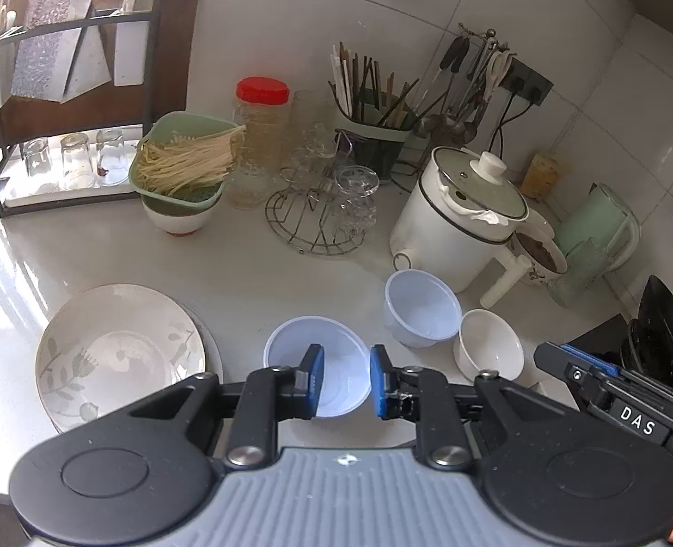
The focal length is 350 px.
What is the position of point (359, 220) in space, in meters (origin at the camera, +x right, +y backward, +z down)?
(0.033, -0.499, -0.077)

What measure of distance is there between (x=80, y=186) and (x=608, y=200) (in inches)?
42.65

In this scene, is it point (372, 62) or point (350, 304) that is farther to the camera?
point (372, 62)

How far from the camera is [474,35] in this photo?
0.541 meters

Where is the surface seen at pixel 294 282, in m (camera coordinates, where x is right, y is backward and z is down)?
(-0.059, -0.485, 0.012)

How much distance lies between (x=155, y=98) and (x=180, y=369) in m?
0.411

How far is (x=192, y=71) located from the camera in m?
0.492

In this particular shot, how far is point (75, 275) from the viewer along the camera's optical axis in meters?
0.370

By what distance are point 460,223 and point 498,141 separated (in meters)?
0.585

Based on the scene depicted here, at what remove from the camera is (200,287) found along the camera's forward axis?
429mm

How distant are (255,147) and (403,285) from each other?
31.4cm

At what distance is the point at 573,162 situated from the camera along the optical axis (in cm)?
92.1

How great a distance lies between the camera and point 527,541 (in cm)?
3.5

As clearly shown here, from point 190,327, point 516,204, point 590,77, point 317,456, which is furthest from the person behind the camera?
point 590,77

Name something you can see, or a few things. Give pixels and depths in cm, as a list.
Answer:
- pale-blue bowl (340, 347): 40.7 cm

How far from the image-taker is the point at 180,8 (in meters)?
0.371

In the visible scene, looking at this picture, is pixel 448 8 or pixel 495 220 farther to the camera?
pixel 448 8

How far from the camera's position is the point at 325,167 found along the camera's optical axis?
530 mm
